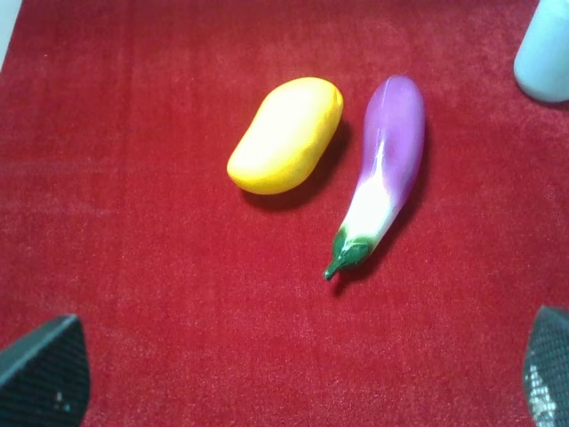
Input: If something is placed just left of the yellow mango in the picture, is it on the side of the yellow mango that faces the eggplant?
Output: No.
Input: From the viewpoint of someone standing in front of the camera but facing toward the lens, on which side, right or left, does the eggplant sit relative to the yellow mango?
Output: Left.
